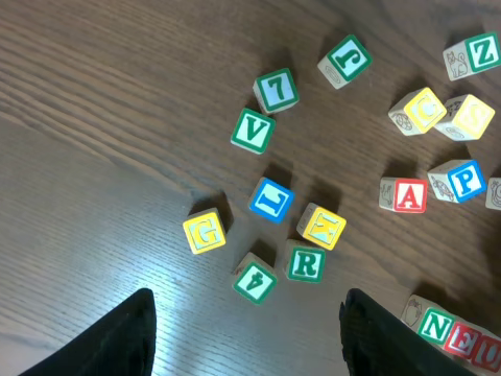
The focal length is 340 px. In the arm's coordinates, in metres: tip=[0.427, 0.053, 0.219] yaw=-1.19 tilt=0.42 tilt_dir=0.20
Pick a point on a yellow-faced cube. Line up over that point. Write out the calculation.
Yellow-faced cube: pixel (203, 225)
Going straight down, the gripper lands at: (225, 212)
Gap right in the image ≈ -0.020 m
Gap up in the image ≈ -0.007 m
Image right, in the arm's axes = (cos(yaw), sin(yaw)) = (cos(-1.19), sin(-1.19)) = (0.372, -0.928)
Image up, in the arm's axes = (-sin(yaw), cos(yaw)) = (0.928, 0.372)
Move = gap right × image right + gap up × image up = -0.020 × (0.372, -0.928) + (-0.007) × (0.928, 0.372) = (-0.014, 0.016) m
Target = tip + move = (0.427, 0.053) + (-0.014, 0.016) = (0.413, 0.069) m
Length of the move = √((-0.014)² + 0.016²) = 0.021 m
Already lined up (within 0.02 m)? 0.021 ≥ 0.02, so no
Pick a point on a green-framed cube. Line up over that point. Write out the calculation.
Green-framed cube: pixel (275, 88)
Going straight down, the gripper lands at: (225, 212)
Gap right in the image ≈ 0.039 m
Gap up in the image ≈ 0.109 m
Image right, in the arm's axes = (cos(yaw), sin(yaw)) = (cos(-1.19), sin(-1.19)) = (0.372, -0.928)
Image up, in the arm's axes = (-sin(yaw), cos(yaw)) = (0.928, 0.372)
Move = gap right × image right + gap up × image up = 0.039 × (0.372, -0.928) + 0.109 × (0.928, 0.372) = (0.116, 0.004) m
Target = tip + move = (0.427, 0.053) + (0.116, 0.004) = (0.543, 0.057) m
Length of the move = √(0.116² + 0.004²) = 0.116 m
Already lined up (within 0.02 m)? 0.116 ≥ 0.02, so no
